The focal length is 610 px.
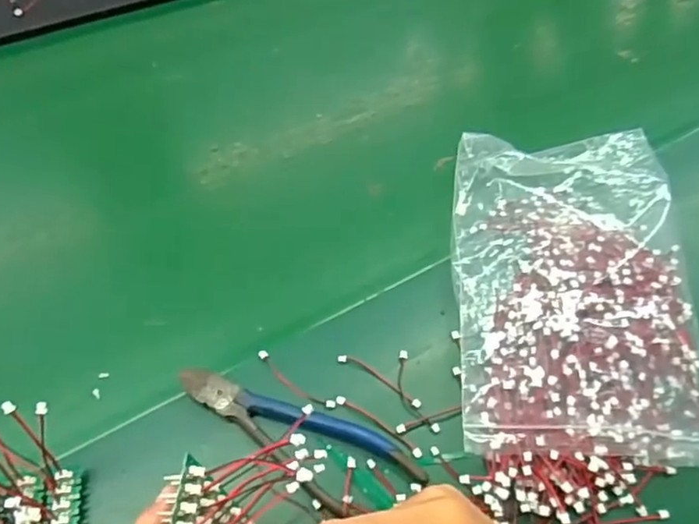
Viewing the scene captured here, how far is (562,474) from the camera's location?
326 mm

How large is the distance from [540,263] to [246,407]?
205 millimetres

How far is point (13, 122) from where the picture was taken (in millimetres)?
485

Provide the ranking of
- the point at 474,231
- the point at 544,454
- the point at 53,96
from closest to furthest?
the point at 544,454, the point at 474,231, the point at 53,96

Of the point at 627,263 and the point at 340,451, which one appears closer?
the point at 340,451

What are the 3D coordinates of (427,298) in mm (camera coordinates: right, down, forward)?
(52, 24, 405)

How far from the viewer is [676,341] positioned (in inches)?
14.84

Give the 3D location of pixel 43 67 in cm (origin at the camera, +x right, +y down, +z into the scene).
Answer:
(-24.8, -15.8, 50.3)

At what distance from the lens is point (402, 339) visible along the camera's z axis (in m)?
0.385

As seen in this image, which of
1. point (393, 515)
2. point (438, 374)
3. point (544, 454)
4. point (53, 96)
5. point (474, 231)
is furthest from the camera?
point (53, 96)

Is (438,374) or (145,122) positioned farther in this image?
(145,122)

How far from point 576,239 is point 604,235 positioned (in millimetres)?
19

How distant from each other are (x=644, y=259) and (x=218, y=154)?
0.343m

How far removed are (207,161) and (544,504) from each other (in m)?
0.365

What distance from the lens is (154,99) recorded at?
519 mm

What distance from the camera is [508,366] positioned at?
0.362 metres

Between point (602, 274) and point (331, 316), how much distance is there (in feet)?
0.589

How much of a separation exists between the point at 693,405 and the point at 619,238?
0.115 meters

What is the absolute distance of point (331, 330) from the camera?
1.283ft

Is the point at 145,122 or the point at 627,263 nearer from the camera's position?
the point at 627,263

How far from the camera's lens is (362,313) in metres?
0.400

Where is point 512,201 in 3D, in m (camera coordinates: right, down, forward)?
(0.123, -0.046, 0.455)

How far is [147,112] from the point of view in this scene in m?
0.514
